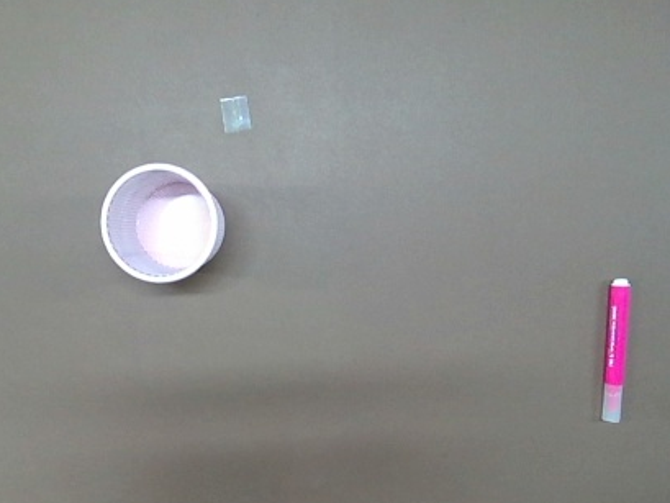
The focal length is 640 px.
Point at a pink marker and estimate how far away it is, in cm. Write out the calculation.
Location: (618, 318)
Endpoints: (609, 422), (621, 280)
Size in pixels = √((621 - 609)² + (422 - 280)²) = 143 px
Actual size ≈ 13.3 cm
Distance = focal length · actual size / size in pixels = 640 · 13.3 / 143 = 59.5 cm
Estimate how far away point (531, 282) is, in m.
0.574
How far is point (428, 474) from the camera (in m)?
0.604
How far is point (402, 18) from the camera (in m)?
0.544
